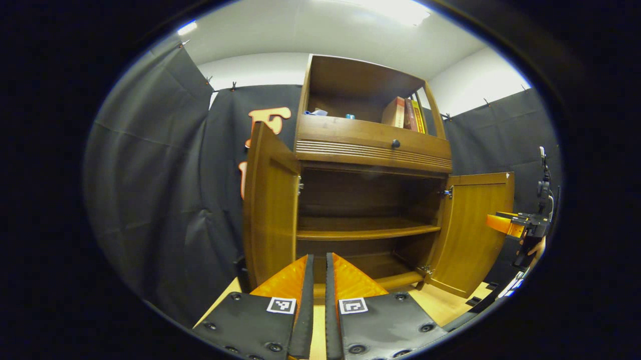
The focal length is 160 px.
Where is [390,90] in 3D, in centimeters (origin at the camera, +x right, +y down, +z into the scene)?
(40.1, -58.9, 70.4)

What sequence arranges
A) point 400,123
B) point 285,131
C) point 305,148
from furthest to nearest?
point 285,131 > point 400,123 > point 305,148

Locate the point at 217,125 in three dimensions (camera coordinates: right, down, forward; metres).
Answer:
(-0.670, -0.414, 0.827)

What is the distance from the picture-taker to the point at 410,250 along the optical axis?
62.5 centimetres

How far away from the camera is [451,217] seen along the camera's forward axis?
416 millimetres

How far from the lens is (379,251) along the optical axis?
2.576 ft

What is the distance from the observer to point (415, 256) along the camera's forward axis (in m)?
0.573

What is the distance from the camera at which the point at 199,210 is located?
702 millimetres

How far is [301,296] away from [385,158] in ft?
1.461

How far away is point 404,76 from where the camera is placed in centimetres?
56.7

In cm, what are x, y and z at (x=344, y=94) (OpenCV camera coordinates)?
(14.8, -59.7, 82.3)

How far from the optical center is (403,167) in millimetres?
442

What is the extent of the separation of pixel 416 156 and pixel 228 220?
1.080 metres

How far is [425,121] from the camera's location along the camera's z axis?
0.618 meters

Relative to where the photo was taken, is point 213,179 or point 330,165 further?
point 213,179

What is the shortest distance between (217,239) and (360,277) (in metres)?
1.024

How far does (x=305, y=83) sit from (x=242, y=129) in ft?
2.002

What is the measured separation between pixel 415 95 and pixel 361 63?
37.3 cm

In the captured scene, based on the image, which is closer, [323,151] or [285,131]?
[323,151]

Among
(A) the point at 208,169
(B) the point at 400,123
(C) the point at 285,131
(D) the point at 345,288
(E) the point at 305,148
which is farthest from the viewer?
(C) the point at 285,131

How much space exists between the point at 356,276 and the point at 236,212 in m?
0.985

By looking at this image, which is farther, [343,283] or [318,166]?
[318,166]

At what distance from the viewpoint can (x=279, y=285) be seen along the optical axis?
7.6 centimetres
